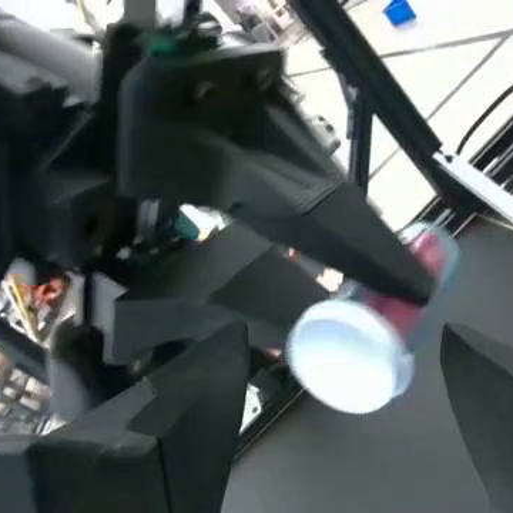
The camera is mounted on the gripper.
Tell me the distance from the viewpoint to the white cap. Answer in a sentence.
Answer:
The white cap appears at a camera distance of 10.0 cm.
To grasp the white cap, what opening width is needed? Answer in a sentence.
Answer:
The white cap is roughly 2.6 cm across.
